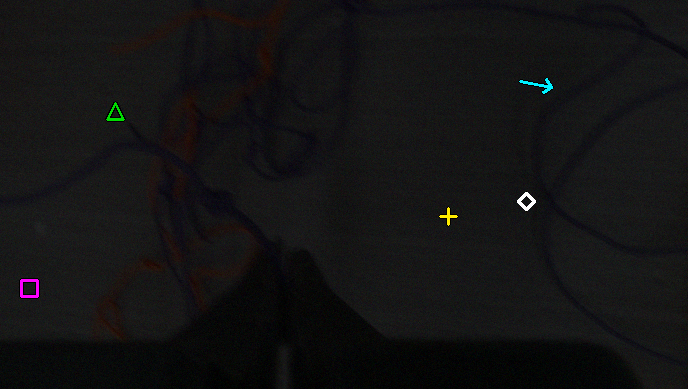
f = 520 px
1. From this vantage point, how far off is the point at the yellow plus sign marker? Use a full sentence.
The image puts the point at the yellow plus sign marker at a depth of 8.6 in.
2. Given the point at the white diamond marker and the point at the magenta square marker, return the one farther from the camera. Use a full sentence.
Looking at the point at the white diamond marker and the point at the magenta square marker, the one further back is the point at the magenta square marker.
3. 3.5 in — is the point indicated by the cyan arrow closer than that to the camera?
Nope
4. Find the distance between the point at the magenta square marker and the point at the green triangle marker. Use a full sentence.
The point at the magenta square marker and the point at the green triangle marker are 4.1 in apart.
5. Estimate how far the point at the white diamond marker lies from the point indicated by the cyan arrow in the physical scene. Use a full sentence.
The point at the white diamond marker lies at a distance from the point indicated by the cyan arrow of about 1.8 in.
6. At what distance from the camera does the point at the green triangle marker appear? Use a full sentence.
The camera's distance to the point at the green triangle marker comes out to 9.1 in.
